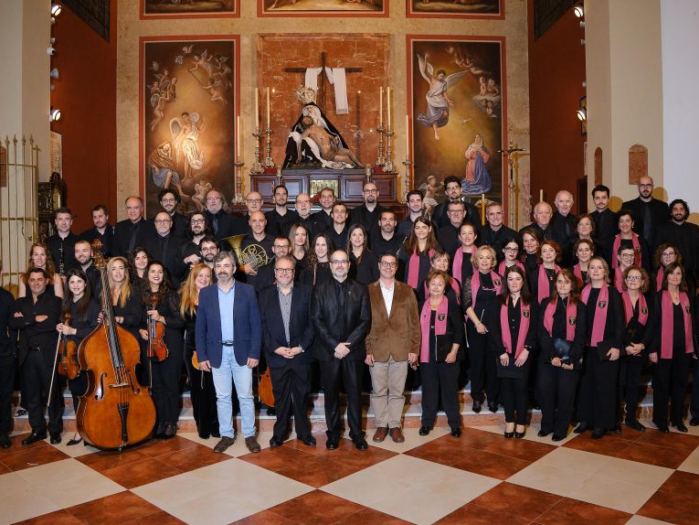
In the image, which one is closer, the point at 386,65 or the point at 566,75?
the point at 566,75

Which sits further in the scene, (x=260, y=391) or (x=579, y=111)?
(x=579, y=111)

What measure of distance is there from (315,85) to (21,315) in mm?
8926

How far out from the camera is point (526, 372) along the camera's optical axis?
5000mm

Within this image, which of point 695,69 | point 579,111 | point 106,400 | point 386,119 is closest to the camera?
point 106,400

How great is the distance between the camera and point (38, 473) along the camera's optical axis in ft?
14.4

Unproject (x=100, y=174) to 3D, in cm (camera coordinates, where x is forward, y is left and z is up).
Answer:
(1217, 475, 169)

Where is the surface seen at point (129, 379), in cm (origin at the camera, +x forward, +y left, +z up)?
(457, 158, -84)

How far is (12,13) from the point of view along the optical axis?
27.5 feet

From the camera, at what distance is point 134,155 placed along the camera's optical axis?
1292 centimetres

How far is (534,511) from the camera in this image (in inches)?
143

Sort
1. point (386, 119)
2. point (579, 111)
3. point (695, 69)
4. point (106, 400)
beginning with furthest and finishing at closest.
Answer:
point (386, 119) > point (579, 111) > point (695, 69) > point (106, 400)

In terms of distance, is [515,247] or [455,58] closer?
[515,247]

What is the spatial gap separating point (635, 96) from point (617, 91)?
0.81ft

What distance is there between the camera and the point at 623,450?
466 centimetres

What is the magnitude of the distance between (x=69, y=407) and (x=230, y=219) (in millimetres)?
2501

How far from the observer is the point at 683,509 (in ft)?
11.9

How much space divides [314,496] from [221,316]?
5.10 ft

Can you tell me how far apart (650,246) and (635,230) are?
0.74 ft

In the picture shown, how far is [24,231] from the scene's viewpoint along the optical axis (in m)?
8.10

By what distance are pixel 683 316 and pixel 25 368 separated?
536 centimetres

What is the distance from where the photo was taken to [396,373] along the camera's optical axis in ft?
16.4

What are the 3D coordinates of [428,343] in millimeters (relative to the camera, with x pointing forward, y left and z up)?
(5061, -635, -652)
